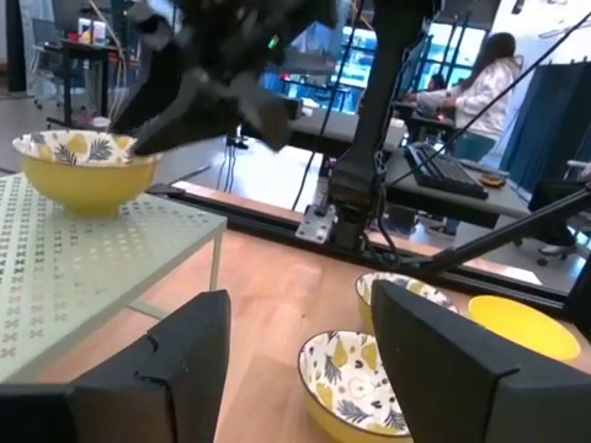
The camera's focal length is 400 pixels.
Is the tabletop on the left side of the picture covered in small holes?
Yes, the tabletop on the left has a pattern of small holes.
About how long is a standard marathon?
A standard marathon is about 42.2 kilometres long.
Does the TCP fall short of the whitish leaf-patterned mini bowl located at (88, 166) after 11 centimetres along its heading?
yep
Must the jaws be moved left so they line up with the whitish leaf-patterned mini bowl located at (88, 166)?
yep
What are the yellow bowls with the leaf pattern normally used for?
holding or serving food
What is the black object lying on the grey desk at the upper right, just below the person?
a computer keyboard
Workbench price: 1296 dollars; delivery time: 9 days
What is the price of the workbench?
The workbench costs 1296 dollars.
